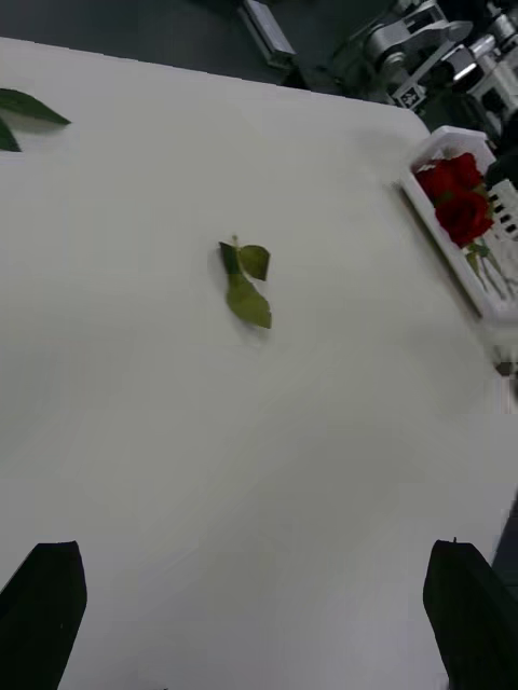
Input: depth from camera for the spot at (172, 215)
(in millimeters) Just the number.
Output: 424
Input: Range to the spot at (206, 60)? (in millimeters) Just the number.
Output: 2028
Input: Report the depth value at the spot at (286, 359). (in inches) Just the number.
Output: 17.2
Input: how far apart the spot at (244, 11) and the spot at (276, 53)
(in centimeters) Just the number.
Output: 34.1
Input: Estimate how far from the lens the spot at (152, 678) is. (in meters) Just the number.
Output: 0.256
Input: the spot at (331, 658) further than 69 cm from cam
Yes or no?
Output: no
